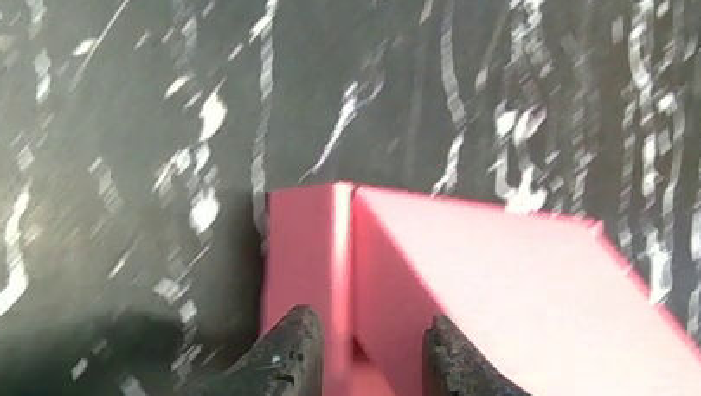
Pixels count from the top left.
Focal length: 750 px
the spot at pixel (374, 364) depth from viewpoint: 16.1 centimeters.
the spot at pixel (120, 49) depth from viewpoint: 15.8 centimeters.
the spot at pixel (679, 42) depth from viewpoint: 39.0 centimeters.
the spot at pixel (373, 265) depth from viewpoint: 16.4 centimeters.
the spot at pixel (518, 134) depth from viewpoint: 26.9 centimeters.
the spot at pixel (639, 357) depth from viewpoint: 19.8 centimeters.
the spot at pixel (508, 175) distance from viewpoint: 26.2 centimeters.
